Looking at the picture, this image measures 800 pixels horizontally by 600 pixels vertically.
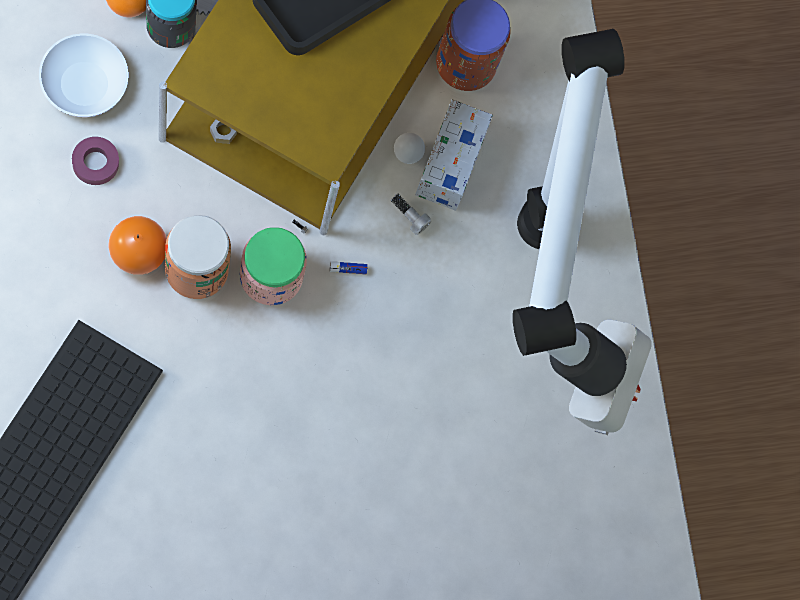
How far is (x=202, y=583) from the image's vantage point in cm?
282.1

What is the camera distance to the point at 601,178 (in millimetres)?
3029

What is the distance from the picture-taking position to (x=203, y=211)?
9.691 feet

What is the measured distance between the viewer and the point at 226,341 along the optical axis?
2.910 m

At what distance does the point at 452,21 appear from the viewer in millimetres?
2911

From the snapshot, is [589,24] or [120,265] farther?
[589,24]

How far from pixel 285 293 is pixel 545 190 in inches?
14.46

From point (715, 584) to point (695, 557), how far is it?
5.5 cm

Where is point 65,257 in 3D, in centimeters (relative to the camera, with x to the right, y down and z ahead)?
(-44.6, -5.7, 291.6)

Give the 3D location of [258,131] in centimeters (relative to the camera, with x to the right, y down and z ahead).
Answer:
(-18.0, -21.4, 277.6)

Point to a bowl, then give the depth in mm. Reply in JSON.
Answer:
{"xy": [83, 75], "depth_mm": 2982}

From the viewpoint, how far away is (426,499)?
2.882 meters

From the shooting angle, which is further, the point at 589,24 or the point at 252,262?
the point at 589,24

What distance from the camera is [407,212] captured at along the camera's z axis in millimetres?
2962

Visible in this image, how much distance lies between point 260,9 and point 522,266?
1.668 feet

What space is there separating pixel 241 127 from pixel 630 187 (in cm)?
120.1

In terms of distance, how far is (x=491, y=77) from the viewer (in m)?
3.023

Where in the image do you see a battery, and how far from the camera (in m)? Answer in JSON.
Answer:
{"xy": [348, 267], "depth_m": 2.940}
